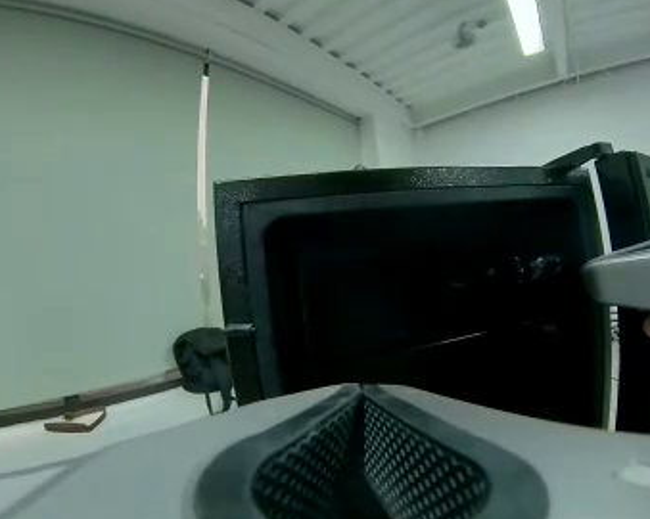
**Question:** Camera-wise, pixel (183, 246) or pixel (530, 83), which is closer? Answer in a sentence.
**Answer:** The nearer one is pixel (183, 246).

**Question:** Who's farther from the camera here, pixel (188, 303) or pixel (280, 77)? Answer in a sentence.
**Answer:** That would be pixel (280, 77).

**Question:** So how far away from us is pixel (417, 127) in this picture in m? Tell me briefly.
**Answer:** Approximately 3.41 metres.

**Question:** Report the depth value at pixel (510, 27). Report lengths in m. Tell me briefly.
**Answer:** Looks like 1.82 metres.

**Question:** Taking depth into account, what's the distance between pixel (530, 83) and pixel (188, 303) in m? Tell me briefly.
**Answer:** 3.76 metres or so.

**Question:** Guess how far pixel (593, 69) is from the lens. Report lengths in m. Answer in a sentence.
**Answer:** It's about 1.81 metres away.

